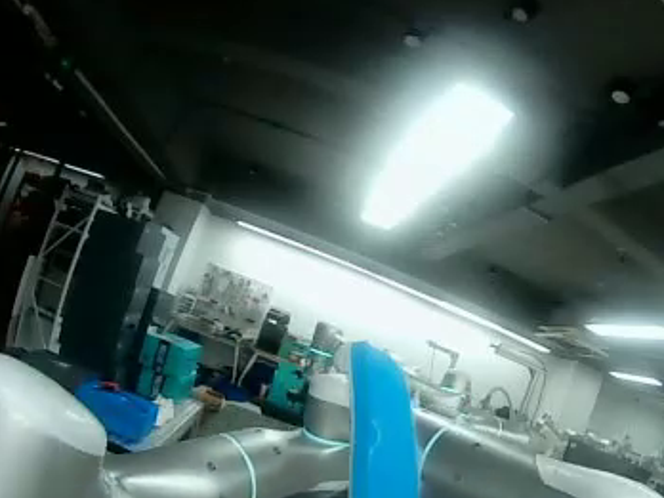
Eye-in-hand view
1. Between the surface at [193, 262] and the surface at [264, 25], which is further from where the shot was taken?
The surface at [193, 262]
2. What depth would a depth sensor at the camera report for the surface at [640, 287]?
Roughly 3.05 metres
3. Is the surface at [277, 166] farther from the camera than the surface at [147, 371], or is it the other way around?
The surface at [277, 166]
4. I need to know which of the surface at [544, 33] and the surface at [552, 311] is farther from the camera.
The surface at [552, 311]
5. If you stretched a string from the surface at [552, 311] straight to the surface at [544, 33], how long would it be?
Roughly 4.02 metres
